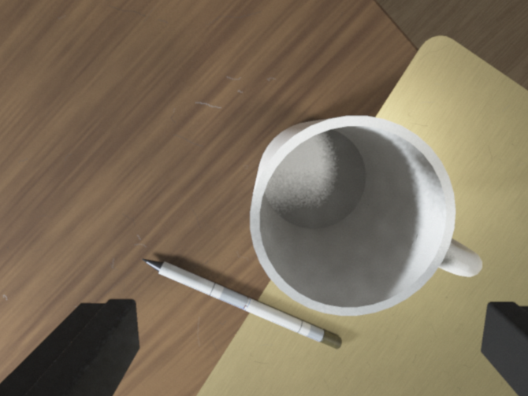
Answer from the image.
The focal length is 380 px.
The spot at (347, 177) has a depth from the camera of 0.22 meters.
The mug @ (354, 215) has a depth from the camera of 0.21 meters.
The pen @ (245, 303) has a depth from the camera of 0.23 meters.
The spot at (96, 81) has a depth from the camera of 0.21 meters.
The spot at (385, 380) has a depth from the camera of 0.25 meters.
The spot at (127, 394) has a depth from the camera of 0.25 meters.
